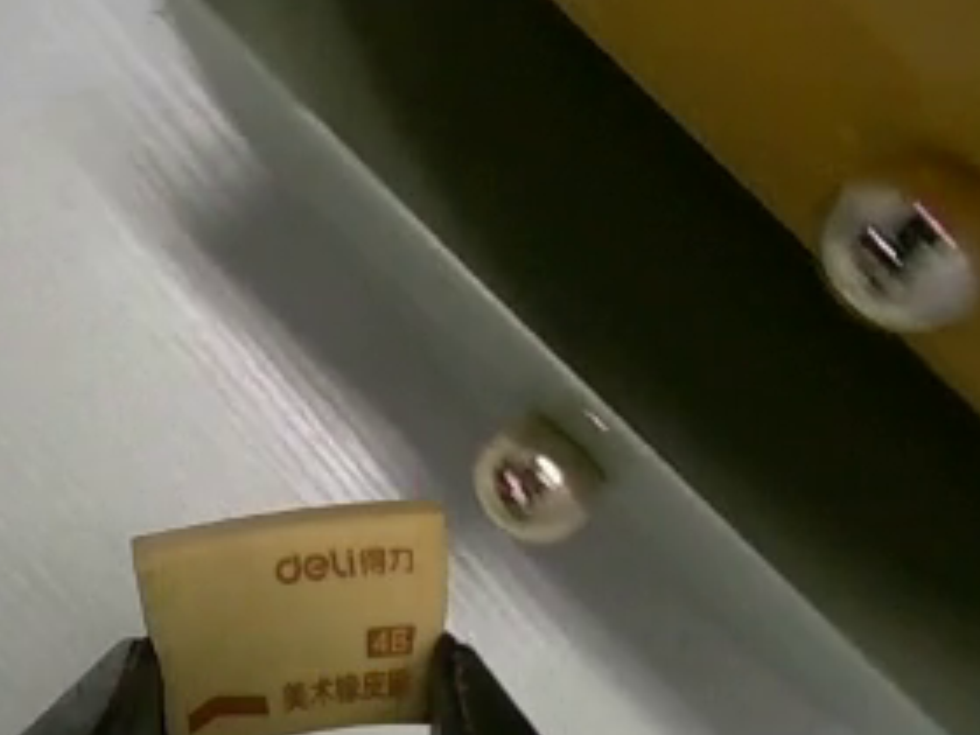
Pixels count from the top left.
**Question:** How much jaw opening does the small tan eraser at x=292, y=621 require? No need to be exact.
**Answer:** It's about 3 centimeters across.

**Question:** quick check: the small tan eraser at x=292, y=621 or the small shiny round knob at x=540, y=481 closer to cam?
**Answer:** The small tan eraser is closer.

